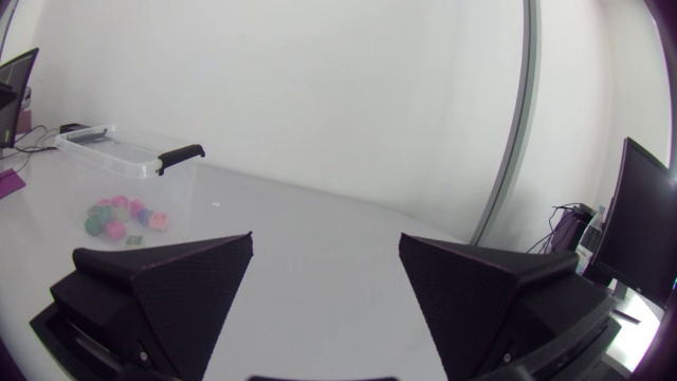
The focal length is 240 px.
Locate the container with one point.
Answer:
(126, 159)

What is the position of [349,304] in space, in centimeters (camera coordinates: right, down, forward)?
(3.2, 19.8, 34.2)

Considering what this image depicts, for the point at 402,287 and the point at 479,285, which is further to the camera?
the point at 402,287

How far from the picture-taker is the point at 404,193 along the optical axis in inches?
32.89

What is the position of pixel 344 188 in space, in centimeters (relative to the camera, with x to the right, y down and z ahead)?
(5.3, 3.6, 83.0)

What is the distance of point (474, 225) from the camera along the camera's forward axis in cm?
88.1

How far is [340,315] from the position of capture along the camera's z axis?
314 mm

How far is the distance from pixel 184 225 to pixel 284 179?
459mm

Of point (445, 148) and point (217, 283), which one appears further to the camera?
point (445, 148)

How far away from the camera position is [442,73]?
2.343 ft

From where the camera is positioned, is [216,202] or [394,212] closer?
[216,202]

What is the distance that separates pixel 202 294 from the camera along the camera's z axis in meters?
0.060

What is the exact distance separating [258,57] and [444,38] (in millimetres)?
648

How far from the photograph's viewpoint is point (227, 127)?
767 mm

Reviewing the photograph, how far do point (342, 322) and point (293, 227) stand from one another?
0.278 metres

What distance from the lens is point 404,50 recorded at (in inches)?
27.31

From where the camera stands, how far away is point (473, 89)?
0.726 metres

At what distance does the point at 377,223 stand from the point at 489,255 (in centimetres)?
63.1
